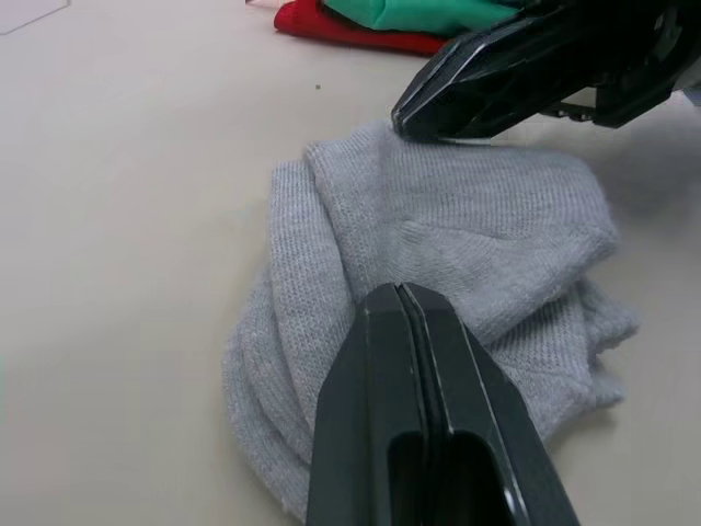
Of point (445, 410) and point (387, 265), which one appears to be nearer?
point (445, 410)

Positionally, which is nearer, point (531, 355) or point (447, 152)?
point (531, 355)

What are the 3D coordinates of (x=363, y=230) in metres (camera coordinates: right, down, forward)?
(0.003, -0.008, 0.105)

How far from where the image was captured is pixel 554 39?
0.396ft

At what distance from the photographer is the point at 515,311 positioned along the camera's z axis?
91 millimetres

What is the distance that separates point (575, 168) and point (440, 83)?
0.045m

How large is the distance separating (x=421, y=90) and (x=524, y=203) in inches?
1.92

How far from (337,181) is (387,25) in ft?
0.617

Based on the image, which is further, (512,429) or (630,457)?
(630,457)

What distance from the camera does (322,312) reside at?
3.49 inches

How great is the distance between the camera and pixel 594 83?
0.434 feet

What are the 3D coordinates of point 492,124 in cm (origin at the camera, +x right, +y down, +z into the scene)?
(4.5, -4.4, 13.7)

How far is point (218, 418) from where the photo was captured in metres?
0.094

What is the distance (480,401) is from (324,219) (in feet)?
0.195

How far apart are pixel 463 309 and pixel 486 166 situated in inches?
1.87

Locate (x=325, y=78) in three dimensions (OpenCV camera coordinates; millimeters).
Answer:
(-14, -102, 238)

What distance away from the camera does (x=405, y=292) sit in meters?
0.087

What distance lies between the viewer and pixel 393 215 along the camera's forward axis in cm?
11.6

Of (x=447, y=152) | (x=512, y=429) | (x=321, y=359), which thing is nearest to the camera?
(x=512, y=429)

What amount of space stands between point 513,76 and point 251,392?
0.112 metres

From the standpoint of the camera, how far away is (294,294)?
0.298 ft

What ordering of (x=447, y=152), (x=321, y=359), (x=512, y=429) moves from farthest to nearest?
(x=447, y=152), (x=321, y=359), (x=512, y=429)

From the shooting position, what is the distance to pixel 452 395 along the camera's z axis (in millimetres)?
61
